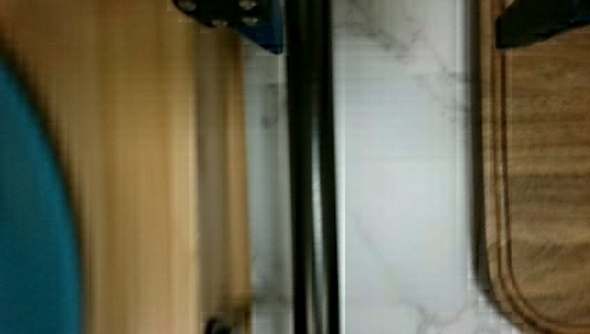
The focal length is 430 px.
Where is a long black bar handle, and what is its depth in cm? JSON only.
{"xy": [313, 240], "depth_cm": 18.2}
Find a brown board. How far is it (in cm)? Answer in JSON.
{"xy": [535, 77], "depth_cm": 25.6}
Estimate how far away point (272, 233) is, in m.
0.275
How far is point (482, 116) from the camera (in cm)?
25.8
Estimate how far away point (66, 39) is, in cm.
14.2
